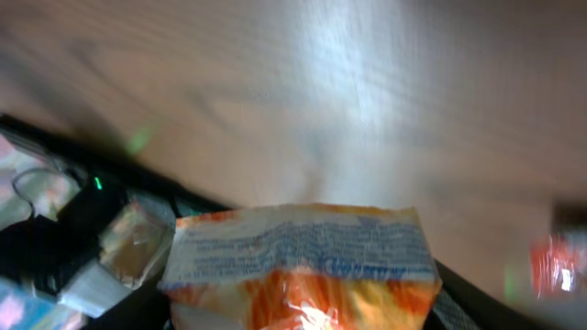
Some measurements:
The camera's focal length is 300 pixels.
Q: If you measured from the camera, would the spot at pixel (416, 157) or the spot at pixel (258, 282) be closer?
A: the spot at pixel (258, 282)
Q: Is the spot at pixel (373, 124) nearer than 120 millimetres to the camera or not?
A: nope
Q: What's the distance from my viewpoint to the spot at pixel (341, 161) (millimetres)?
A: approx. 225 millimetres
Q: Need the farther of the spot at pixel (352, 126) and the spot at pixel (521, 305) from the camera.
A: the spot at pixel (521, 305)
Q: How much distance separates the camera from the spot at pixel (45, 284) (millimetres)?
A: approx. 312 millimetres
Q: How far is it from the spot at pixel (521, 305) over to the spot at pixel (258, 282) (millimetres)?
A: approx. 325 millimetres
